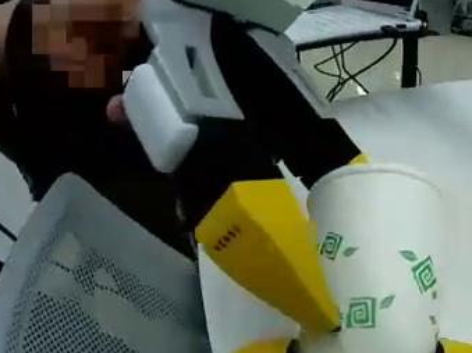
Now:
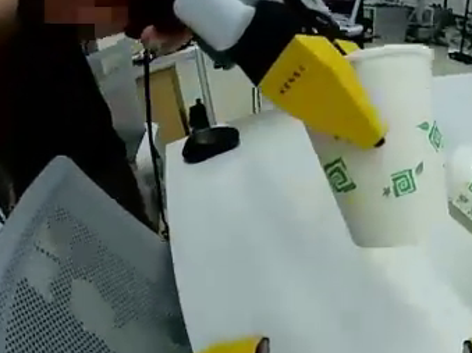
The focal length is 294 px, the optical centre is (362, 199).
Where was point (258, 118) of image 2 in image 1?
hidden
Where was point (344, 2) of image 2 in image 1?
out of view
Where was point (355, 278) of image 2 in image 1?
hidden
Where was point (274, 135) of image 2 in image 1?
hidden
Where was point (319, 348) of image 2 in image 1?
out of view
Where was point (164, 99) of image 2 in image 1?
hidden
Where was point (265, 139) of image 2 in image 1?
hidden
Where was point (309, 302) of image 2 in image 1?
out of view
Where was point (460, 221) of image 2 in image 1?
out of view
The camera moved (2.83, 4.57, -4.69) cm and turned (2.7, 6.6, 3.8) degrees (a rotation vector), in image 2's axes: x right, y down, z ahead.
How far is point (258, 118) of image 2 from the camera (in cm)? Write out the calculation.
Same point in image 1: hidden, so can't triangulate
Depth by eye ≈ 52.5 cm
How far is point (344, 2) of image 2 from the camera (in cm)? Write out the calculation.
Same point in image 1: out of view, so can't triangulate
Depth by eye ≈ 45.5 cm
